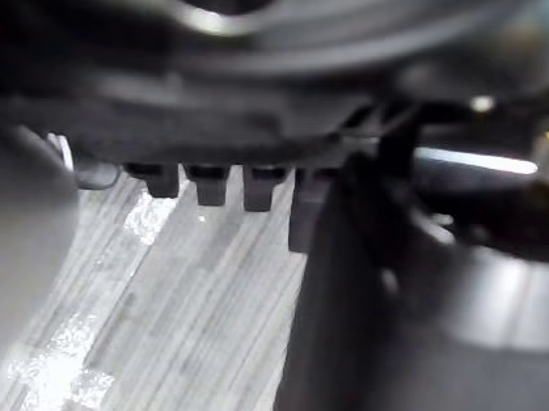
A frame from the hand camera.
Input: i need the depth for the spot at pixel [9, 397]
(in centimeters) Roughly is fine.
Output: 58 centimetres
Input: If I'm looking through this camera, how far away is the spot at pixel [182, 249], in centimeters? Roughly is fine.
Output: 65 centimetres
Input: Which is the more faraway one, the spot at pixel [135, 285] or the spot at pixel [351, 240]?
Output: The spot at pixel [135, 285]
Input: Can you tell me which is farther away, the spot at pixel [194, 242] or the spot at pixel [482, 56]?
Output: The spot at pixel [194, 242]
